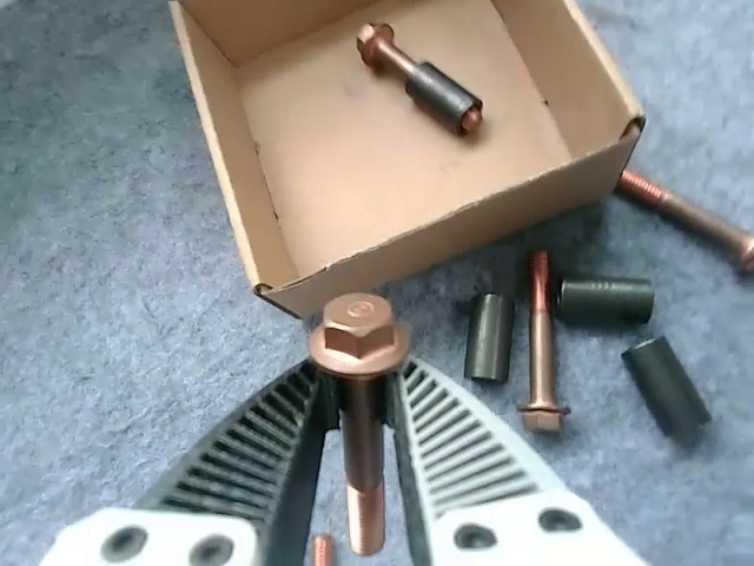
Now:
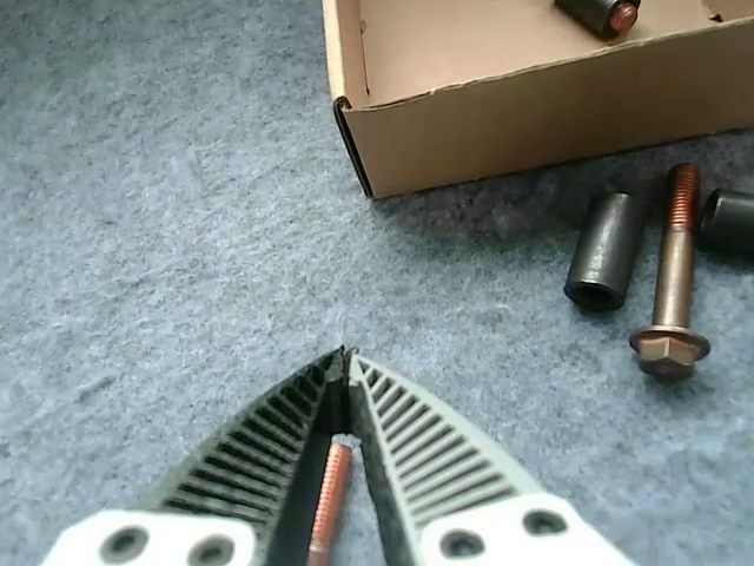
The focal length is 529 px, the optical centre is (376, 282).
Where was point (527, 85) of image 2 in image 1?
[399, 245]
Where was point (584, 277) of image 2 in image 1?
[474, 372]
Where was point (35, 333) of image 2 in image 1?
[52, 489]
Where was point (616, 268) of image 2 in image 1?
[496, 358]
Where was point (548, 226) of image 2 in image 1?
[445, 318]
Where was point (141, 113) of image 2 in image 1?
[82, 265]
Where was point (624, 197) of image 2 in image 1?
[494, 297]
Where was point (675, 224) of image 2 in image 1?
[536, 308]
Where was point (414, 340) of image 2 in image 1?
hidden
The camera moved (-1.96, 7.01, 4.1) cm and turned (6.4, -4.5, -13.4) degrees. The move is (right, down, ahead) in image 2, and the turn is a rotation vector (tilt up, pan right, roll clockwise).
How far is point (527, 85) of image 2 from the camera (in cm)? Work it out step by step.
Same point in image 1: (399, 245)
Lens distortion: small
Corrected for the turn = (399, 245) rotated by (-6.4, 4.5, 13.4) degrees = (442, 315)
Shift in y = 315 - 85 = 230 px
Pixels from centre = 315 - 282 = 33 px
Depth = (focal length × move down - pixels from centre × move ahead) / shift = (529 × 7.01 - 33 × 4.1) / 230 = (3708.29 - 135.3) / 230 = 3572.99 / 230 = 15.5 cm
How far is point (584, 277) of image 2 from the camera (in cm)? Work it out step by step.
Same point in image 1: (474, 372)
Lens distortion: small
Corrected for the turn = (474, 372) rotated by (-6.4, 4.5, 13.4) degrees = (489, 462)
Shift in y = 462 - 277 = 185 px
Pixels from centre = 462 - 282 = 180 px
Depth = (focal length × move down - pixels from centre × move ahead) / shift = (529 × 7.01 - 180 × 4.1) / 185 = (3708.29 - 738) / 185 = 2970.29 / 185 = 16.1 cm
